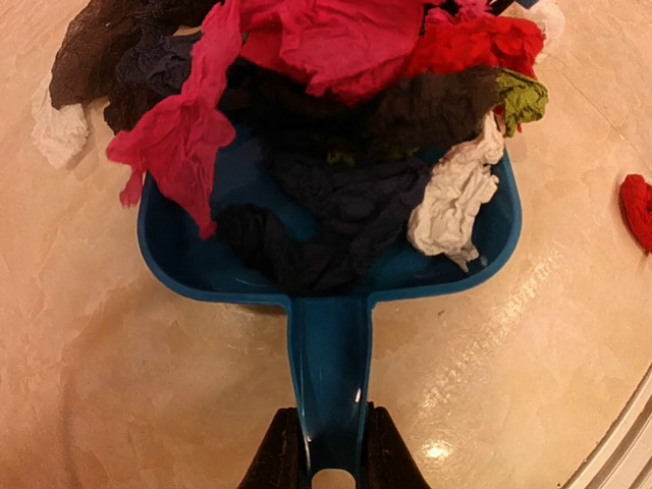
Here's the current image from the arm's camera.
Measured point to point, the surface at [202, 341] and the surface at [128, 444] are 6 cm apart.
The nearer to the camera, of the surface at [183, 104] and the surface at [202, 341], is the surface at [183, 104].
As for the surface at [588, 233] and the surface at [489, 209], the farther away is the surface at [588, 233].
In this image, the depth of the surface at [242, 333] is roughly 12 cm.
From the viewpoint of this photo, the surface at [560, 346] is 12 cm away.
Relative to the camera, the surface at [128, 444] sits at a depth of 11 cm.
